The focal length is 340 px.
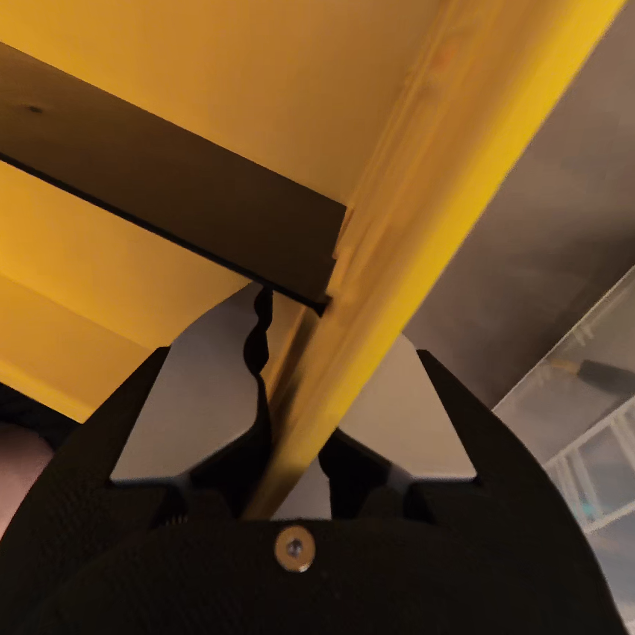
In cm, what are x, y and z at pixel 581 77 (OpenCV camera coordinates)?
(7.9, -7.3, 10.7)

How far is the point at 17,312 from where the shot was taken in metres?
0.189

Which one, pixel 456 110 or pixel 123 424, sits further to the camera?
pixel 123 424

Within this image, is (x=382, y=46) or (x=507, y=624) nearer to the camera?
(x=507, y=624)

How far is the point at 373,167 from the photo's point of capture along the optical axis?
0.122 metres

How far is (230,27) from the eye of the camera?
11.4 centimetres

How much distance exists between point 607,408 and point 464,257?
6.9 cm

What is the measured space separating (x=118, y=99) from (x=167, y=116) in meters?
0.020

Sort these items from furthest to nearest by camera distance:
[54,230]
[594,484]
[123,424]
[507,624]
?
[54,230]
[594,484]
[123,424]
[507,624]

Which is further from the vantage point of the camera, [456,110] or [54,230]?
[54,230]

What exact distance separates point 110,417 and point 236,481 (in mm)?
31

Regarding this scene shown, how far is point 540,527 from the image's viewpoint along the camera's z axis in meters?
0.059

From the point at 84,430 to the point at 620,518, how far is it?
128 millimetres

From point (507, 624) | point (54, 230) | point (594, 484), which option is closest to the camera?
point (507, 624)

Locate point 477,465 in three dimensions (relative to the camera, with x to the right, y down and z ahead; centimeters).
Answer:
(3.0, 2.8, 6.8)

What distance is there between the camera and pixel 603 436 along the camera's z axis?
0.108m

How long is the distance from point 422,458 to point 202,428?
0.148 ft

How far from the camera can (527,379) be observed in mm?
165

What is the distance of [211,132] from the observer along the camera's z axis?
13.3 cm

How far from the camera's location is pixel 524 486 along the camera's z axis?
65 millimetres

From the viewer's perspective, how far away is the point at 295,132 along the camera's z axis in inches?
5.00

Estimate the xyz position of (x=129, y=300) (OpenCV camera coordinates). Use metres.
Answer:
(-0.107, -0.010, 0.188)

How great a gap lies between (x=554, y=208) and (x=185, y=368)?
13.6 centimetres
